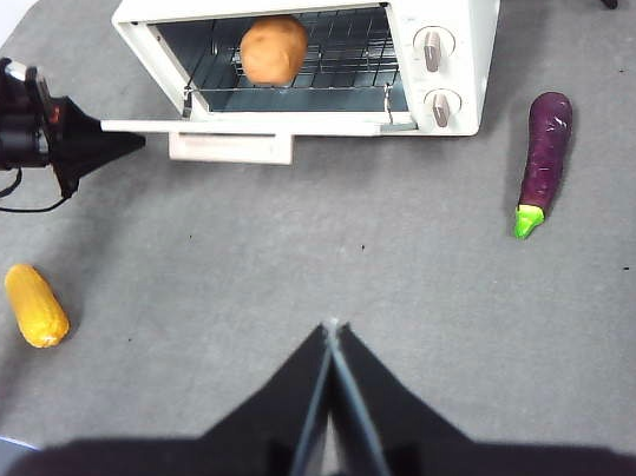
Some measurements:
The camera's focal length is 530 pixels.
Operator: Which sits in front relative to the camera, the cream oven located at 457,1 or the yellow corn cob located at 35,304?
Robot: the cream oven
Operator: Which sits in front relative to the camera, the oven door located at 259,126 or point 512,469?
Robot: point 512,469
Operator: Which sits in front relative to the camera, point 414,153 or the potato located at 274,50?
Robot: the potato located at 274,50
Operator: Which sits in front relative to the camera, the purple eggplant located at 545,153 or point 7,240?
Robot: the purple eggplant located at 545,153
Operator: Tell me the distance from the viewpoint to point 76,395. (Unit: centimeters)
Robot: 58.1 cm
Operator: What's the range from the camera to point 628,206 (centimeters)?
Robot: 50.5 cm
